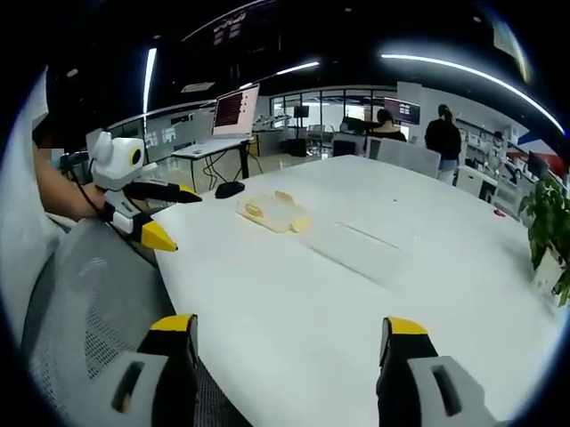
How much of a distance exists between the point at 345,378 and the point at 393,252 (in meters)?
0.240

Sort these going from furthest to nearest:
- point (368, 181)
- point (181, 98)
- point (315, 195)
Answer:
point (181, 98) > point (368, 181) > point (315, 195)

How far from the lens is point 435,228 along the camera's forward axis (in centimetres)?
36.4

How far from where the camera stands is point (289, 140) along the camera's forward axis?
469.0cm

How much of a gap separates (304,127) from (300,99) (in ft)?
4.145

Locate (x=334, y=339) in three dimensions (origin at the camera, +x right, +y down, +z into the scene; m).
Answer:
(0.054, 0.127, 0.183)

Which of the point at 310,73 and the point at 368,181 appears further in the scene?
the point at 310,73

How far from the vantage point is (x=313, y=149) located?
191.28 inches

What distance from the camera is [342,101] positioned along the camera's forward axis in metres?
4.598

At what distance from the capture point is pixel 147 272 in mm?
261

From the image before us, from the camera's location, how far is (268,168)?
12.146 feet

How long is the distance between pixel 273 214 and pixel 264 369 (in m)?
0.330

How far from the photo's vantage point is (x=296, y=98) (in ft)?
16.578

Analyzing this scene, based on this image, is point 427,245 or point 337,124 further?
point 337,124

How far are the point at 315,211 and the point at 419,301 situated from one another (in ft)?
1.004

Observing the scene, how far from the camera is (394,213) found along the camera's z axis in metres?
0.432

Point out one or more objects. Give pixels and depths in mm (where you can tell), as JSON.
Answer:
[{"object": "container", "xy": [272, 212], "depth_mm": 446}, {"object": "grey mesh chair", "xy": [89, 294]}, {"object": "table", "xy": [374, 294], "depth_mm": 233}]

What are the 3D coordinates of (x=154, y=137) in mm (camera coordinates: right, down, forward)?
(-3766, -2584, 3886)
